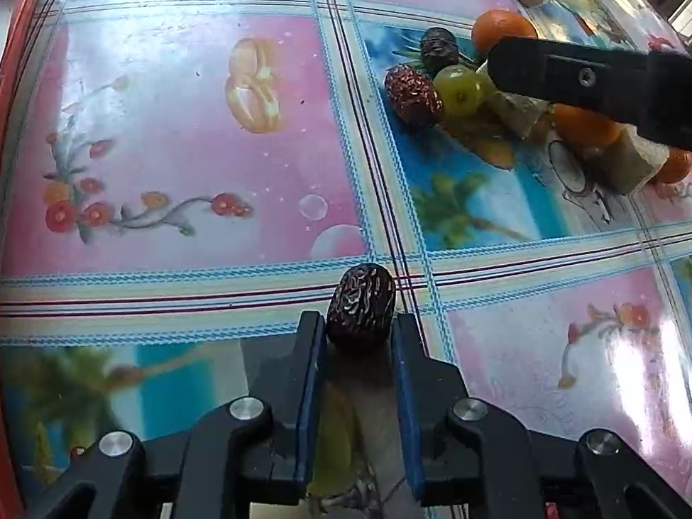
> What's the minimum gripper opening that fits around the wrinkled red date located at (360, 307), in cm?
Around 1.8 cm.
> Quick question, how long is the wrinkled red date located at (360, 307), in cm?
Around 2.8 cm.
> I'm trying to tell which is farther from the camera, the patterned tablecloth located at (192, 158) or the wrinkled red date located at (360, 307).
The patterned tablecloth.
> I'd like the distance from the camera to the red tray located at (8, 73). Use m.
Around 0.110 m.
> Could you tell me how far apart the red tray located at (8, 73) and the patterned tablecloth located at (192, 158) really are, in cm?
Around 7.8 cm.
